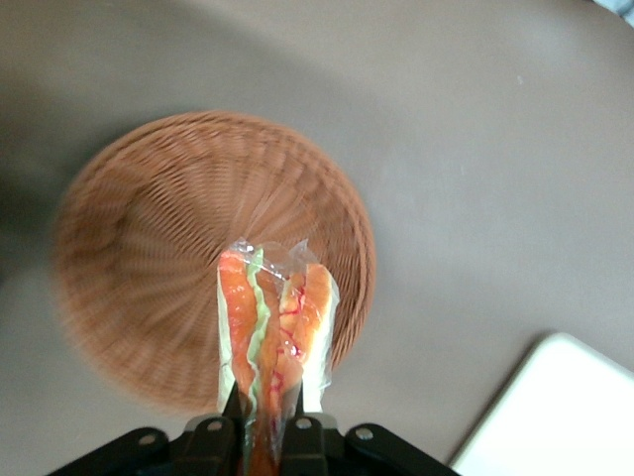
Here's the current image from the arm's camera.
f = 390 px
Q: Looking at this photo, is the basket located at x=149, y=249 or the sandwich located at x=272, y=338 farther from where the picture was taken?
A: the basket
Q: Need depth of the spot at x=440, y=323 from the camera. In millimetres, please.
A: 458 mm
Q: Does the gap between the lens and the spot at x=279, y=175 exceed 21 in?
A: no
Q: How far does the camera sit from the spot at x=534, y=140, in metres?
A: 0.426 m
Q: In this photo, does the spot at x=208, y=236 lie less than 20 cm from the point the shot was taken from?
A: no
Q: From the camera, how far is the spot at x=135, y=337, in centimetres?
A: 38.4 cm
